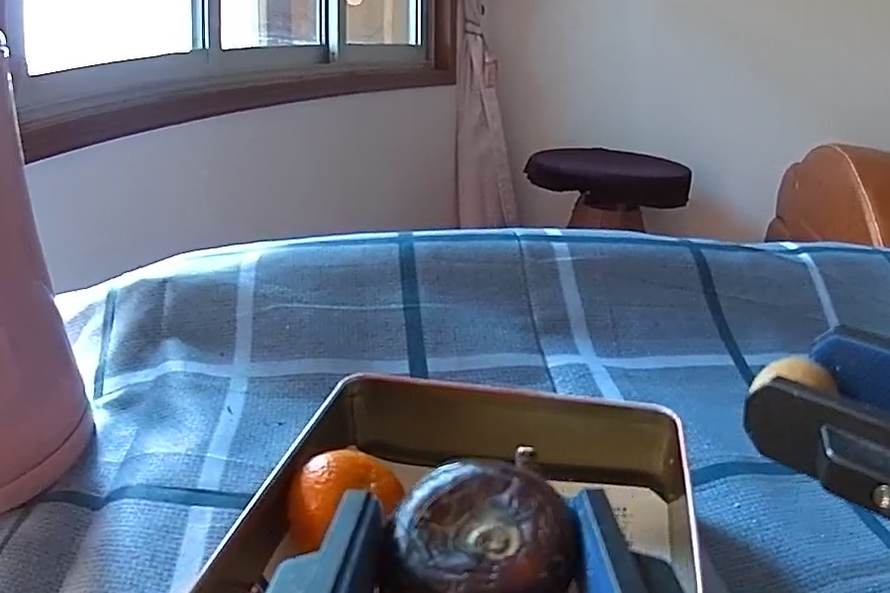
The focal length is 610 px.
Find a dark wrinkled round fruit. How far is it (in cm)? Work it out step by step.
Location: (482, 549)
Endpoints: (393, 523), (568, 583)
Size in pixels = sqrt((568 - 393)^2 + (583 - 523)^2) = 185 px
Real size ≈ 3.4 cm
Distance from the camera = focal length * real size / size in pixels = 610 * 3.4 / 185 = 11.2 cm
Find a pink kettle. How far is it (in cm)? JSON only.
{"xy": [21, 420], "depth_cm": 23.9}
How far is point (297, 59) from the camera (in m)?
1.51
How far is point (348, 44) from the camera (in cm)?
168.2
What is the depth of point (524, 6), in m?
2.26
